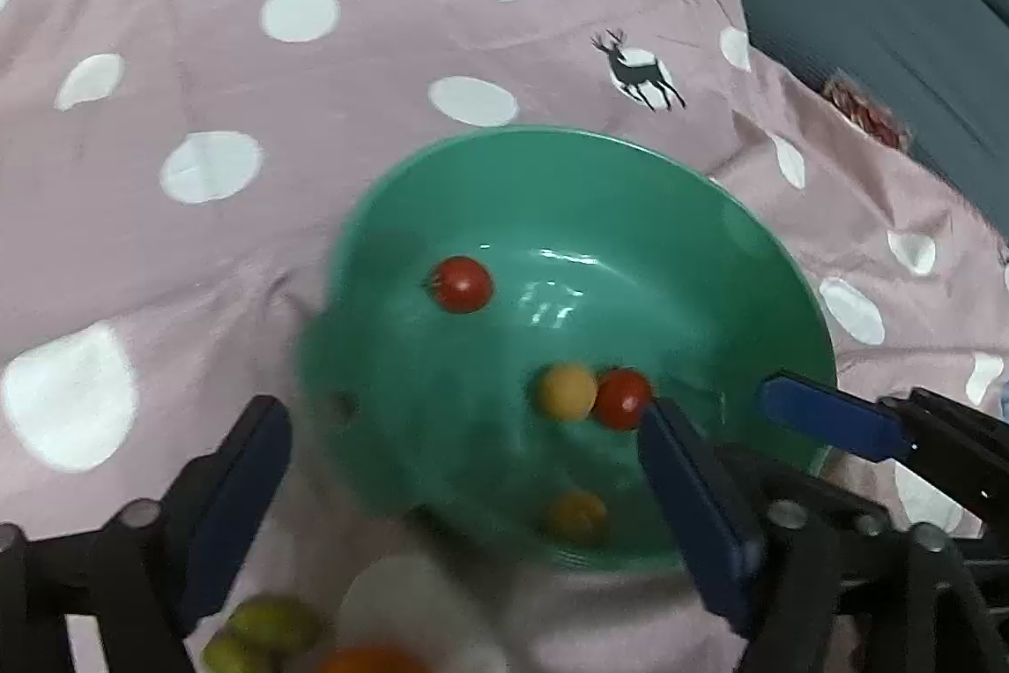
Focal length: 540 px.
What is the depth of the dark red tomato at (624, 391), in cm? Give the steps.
True size ≈ 2.8 cm
Edge pixels: (608, 426), (635, 370)
Size in the image = √((635 − 608)² + (426 − 370)²) = 62 px
Distance from the camera = focal length × true size ÷ size in the image = 540 × 2.8 ÷ 62 = 24.4 cm
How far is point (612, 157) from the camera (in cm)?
26.9
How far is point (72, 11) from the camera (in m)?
0.348
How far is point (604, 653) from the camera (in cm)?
15.0
